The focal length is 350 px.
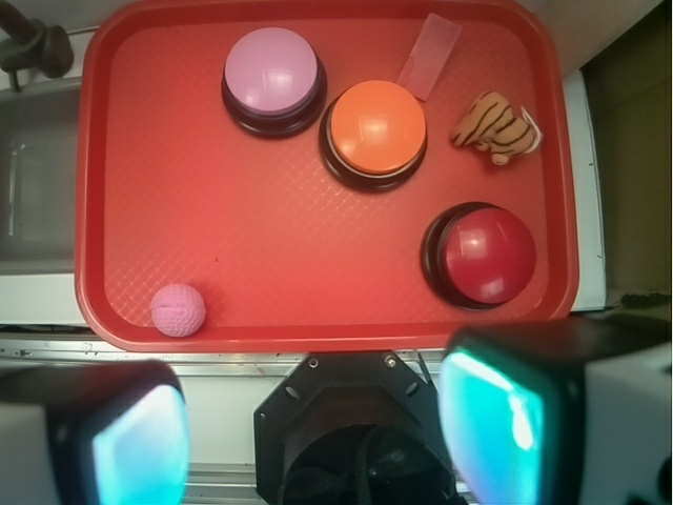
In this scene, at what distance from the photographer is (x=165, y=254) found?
0.294 metres

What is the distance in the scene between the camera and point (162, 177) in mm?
298

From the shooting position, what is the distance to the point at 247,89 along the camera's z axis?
0.882 ft

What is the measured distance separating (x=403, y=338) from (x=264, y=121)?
0.210 meters

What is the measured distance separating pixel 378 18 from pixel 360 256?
0.217 meters

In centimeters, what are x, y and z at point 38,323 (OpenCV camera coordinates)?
(-26.5, 6.2, 30.7)

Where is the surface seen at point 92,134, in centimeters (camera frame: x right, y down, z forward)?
(-19.9, -10.8, 29.1)

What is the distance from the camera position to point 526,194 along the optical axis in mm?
300

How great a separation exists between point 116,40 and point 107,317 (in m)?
0.251

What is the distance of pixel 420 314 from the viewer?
0.293m

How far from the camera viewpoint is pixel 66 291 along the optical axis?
1.010 ft

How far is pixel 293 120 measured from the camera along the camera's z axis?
286 mm

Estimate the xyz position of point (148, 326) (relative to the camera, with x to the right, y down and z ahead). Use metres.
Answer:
(-0.146, 0.059, 0.291)

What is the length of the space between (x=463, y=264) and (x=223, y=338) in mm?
197

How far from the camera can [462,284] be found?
0.866 ft

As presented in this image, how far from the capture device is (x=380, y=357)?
28.4cm

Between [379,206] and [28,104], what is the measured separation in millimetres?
360

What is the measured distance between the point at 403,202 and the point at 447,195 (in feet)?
0.128
